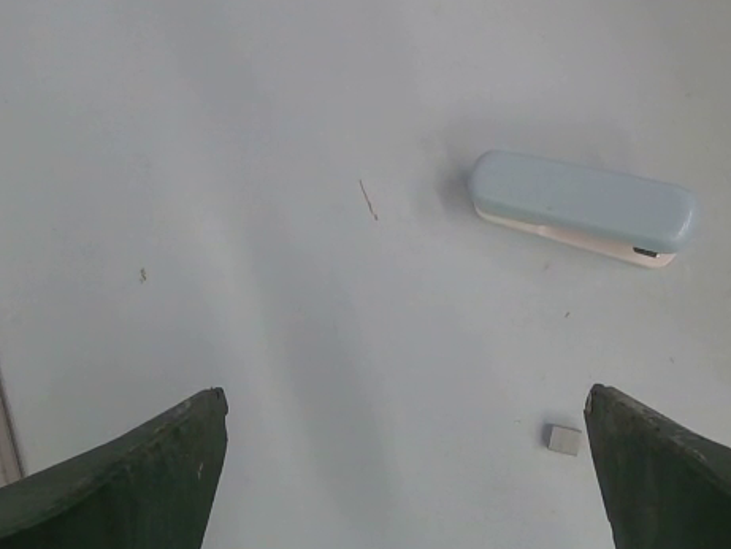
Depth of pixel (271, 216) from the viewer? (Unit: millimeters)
Roughly 363 mm
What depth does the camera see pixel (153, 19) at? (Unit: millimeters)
Roughly 398 mm
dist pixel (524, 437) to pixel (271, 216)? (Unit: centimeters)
Roughly 18.6 cm
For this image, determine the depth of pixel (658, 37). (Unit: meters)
Roughly 0.327 m
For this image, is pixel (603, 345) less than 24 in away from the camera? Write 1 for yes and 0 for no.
1
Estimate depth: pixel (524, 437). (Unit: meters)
Roughly 0.315 m
